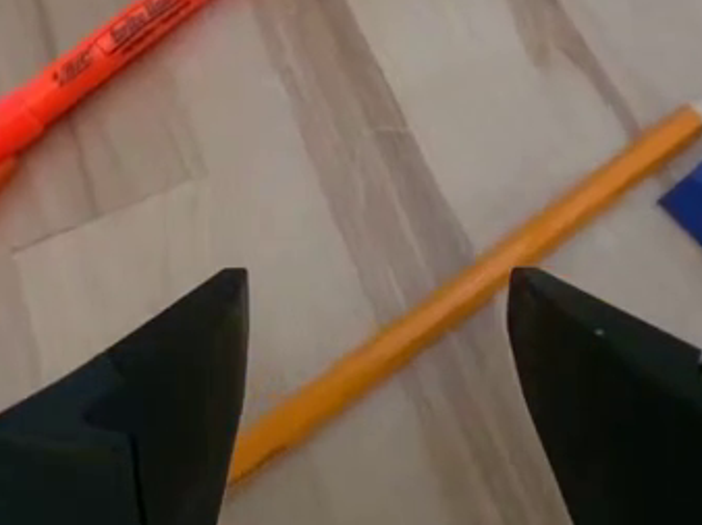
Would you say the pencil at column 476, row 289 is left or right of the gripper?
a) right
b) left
a
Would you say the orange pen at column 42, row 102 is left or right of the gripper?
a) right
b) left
b
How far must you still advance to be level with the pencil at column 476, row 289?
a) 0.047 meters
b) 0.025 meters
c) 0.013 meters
b
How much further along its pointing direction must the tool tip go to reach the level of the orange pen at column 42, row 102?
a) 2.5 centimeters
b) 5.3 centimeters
b
